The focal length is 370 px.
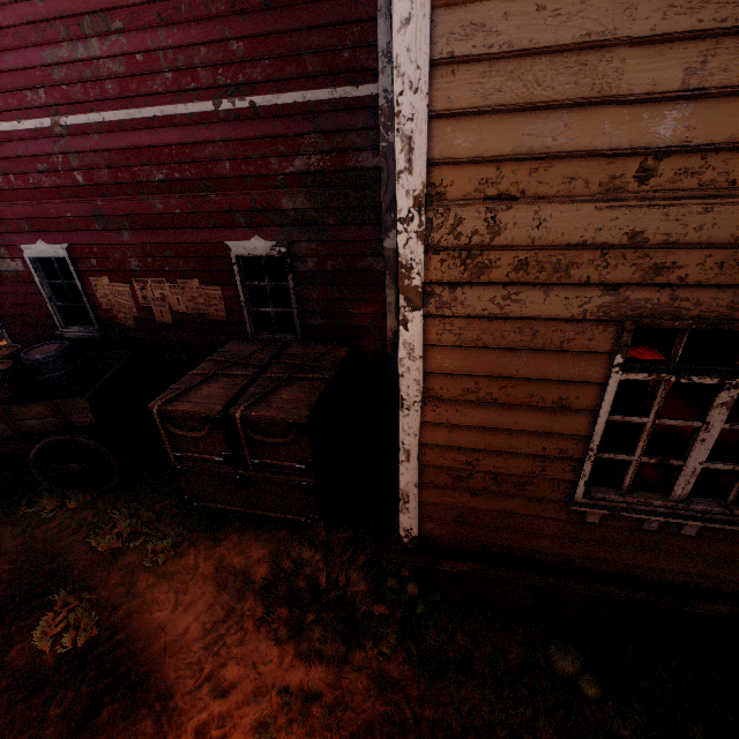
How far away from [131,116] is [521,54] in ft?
18.0

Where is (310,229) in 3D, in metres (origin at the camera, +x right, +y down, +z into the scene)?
(-0.84, -1.98, 5.23)

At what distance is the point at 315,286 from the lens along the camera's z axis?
18.5 feet

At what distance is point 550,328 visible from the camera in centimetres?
229

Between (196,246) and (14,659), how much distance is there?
5.33 metres

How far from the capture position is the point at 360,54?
417 centimetres

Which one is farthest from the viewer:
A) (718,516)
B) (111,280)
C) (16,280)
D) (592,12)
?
(16,280)

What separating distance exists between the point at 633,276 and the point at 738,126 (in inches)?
28.7

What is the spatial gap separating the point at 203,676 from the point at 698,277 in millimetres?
5046

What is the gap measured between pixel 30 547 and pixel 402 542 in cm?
509

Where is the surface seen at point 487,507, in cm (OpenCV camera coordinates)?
(99, 115, 309)

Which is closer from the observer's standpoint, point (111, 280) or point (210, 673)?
point (210, 673)

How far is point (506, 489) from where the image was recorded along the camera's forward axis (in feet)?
9.71

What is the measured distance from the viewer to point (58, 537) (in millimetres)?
5031

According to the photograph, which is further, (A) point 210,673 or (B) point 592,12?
(A) point 210,673

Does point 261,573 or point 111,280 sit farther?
point 111,280

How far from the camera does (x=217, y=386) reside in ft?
16.0

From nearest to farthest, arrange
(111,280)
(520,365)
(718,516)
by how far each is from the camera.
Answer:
(520,365) < (718,516) < (111,280)

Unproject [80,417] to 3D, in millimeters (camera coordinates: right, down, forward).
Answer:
(-4064, 673, 5191)

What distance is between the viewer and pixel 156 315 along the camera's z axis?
6.48m

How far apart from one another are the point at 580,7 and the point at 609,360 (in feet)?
5.83

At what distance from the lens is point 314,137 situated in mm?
4672

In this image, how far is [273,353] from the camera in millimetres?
5691
